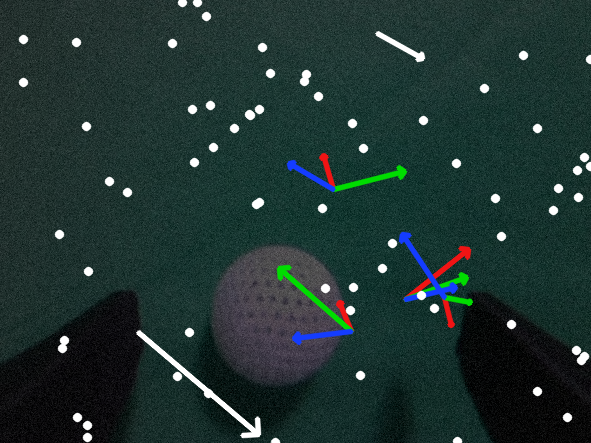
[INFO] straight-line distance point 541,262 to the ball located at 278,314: 8.9 cm
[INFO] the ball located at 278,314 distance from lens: 10.7 cm
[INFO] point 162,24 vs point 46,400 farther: Point 162,24
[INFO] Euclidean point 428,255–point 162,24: 11.1 cm
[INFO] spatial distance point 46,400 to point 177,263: 6.2 cm
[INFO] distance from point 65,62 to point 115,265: 6.3 cm
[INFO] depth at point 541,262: 14.4 cm
